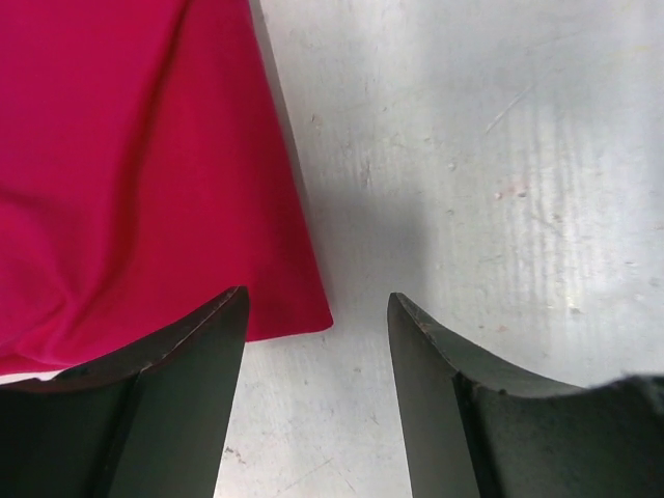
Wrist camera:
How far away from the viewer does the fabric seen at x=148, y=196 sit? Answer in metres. I'd say 0.178 m.
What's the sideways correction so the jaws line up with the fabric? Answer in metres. Close to 0.075 m left.
